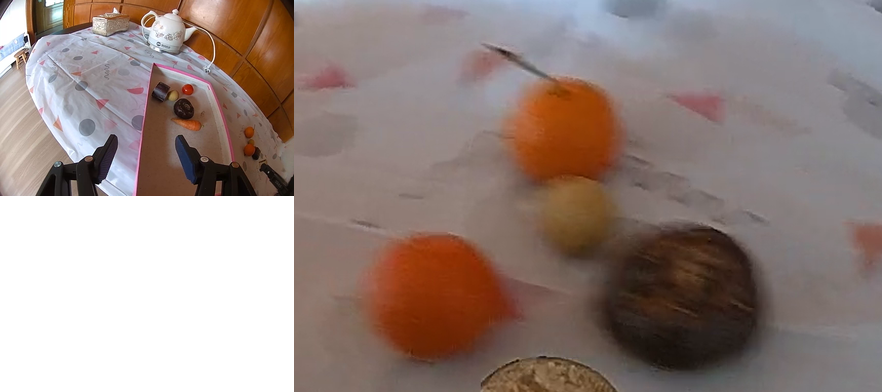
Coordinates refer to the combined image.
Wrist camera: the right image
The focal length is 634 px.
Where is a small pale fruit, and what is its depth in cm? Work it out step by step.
Position in the image: (580, 216)
Opposite edges: (537, 217), (618, 217)
Apparent span = 618 - 537 = 81 px
Physical span ≈ 2.6 cm
Distance = focal length · physical span / apparent span = 634 · 2.6 / 81 = 20.4 cm
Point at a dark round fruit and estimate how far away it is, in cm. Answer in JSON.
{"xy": [682, 298], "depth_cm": 16.6}
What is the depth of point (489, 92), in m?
0.27
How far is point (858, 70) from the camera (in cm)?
25.4
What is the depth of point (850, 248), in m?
0.20
